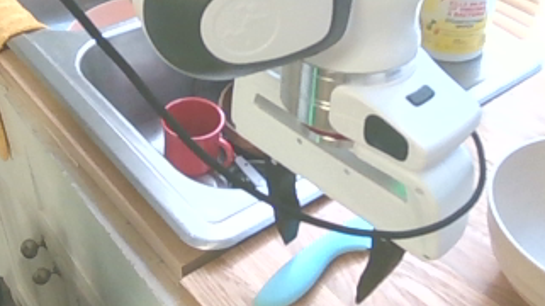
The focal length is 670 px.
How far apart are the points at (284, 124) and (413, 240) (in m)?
0.124
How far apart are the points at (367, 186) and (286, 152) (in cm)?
7.9
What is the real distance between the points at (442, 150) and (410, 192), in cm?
4.3
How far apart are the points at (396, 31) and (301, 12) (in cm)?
7.8
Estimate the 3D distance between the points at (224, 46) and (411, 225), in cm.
18.2
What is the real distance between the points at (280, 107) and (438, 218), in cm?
14.3
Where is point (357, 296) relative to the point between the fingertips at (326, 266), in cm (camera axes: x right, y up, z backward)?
1.9, -1.5, 3.6
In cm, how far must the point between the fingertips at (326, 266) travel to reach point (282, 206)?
6.2
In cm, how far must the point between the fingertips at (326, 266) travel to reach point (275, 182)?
8.3
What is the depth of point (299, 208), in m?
0.567
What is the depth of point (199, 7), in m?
0.325
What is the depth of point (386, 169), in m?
0.432
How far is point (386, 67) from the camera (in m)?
0.400
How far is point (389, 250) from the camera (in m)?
0.476
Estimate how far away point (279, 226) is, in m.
0.570
